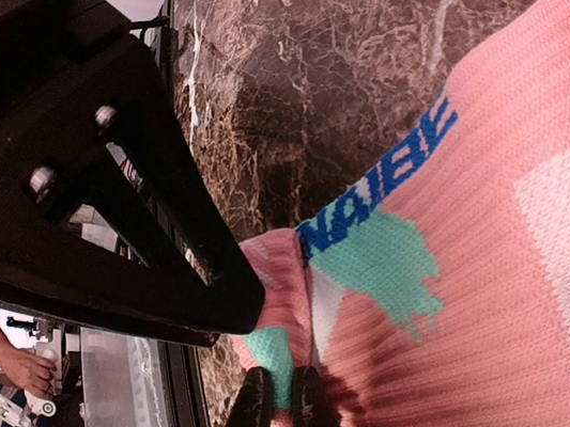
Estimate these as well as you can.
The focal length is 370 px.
[request] Along the viewing direction, how far away is point (230, 351) (centimeters)?
[reply] 14.3 cm
[request] Please report the distance between the lens and point (444, 20). Report lengths in centimeters.
[reply] 8.0 cm
[request] How much is the distance from point (167, 75) to point (230, 351) (centimeters)?
[reply] 24.9 cm
[request] Point (310, 56): less than 6.5 cm from camera? (yes/no)
[reply] no
[request] Which sits further from the lens, point (297, 281) or point (167, 75)?
[reply] point (167, 75)
